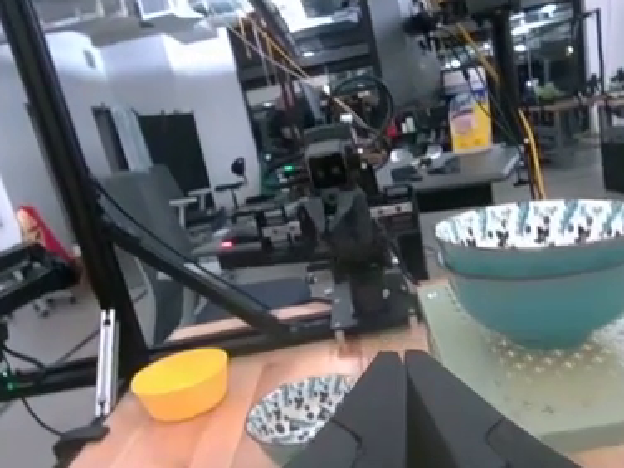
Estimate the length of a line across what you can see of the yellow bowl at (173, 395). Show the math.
Real size: about 10.3 cm
Edge pixels: (140, 400), (226, 371)
Apparent size = sqrt((226 - 140)^2 + (400 - 371)^2) = 91 px
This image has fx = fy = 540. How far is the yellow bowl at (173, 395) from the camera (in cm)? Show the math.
Distance = focal length * real size / apparent size = 540 * 10.3 / 91 = 61.1 cm
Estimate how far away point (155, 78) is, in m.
5.437
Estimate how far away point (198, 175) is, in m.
5.640
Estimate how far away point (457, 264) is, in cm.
28.2
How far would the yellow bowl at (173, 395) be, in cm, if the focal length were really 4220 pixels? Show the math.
Distance = focal length * real size / apparent size = 4220 * 10.3 / 91 = 477.6 cm
